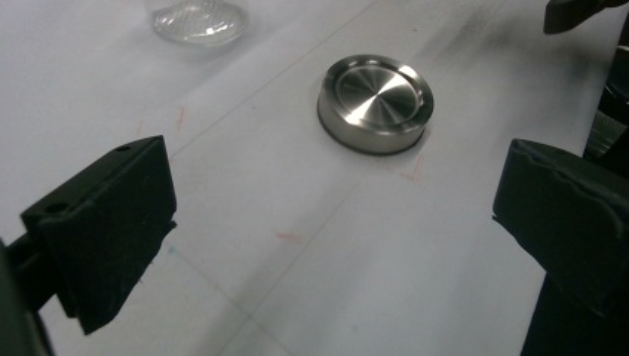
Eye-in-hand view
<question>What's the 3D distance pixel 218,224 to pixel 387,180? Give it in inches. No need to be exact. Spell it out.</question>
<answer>Four inches.</answer>
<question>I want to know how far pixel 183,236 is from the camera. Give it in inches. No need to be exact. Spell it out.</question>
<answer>Six inches.</answer>
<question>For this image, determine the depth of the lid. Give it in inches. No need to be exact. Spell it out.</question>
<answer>Eight inches.</answer>
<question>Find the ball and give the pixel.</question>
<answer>Not in this picture.</answer>
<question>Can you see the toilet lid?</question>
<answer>Nope.</answer>
